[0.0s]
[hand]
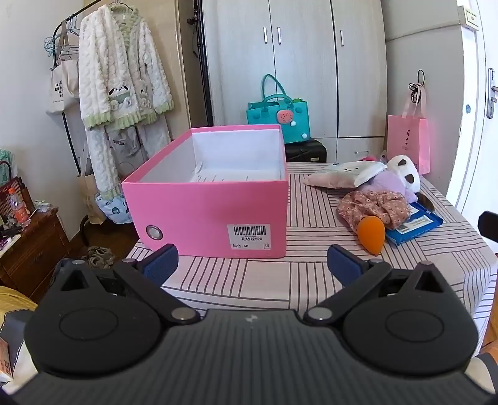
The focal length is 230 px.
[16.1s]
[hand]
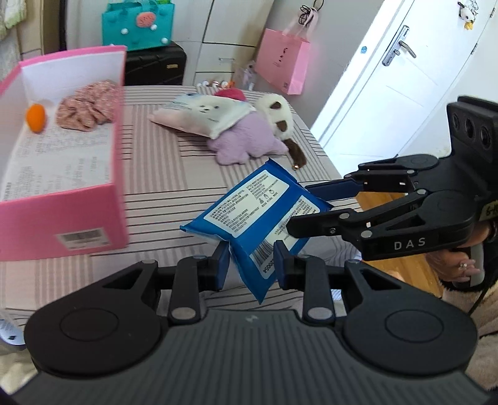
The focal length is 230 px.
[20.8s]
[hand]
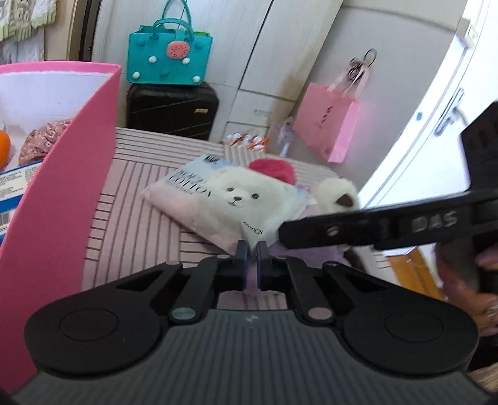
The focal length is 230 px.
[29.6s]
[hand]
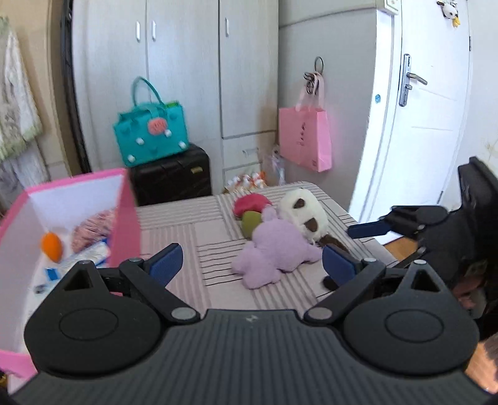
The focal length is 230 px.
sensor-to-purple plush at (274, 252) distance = 28.3 cm.
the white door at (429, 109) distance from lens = 79.7 cm.
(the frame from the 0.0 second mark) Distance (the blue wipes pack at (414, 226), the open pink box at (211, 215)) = 29.5 cm.
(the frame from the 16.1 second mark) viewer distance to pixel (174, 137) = 33.7 cm.
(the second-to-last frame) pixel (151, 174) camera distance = 24.9 cm.
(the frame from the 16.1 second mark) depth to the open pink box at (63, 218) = 13.4 cm.
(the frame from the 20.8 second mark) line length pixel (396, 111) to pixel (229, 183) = 71.9 cm.
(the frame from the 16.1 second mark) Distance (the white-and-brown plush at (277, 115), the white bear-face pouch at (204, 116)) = 11.8 cm.
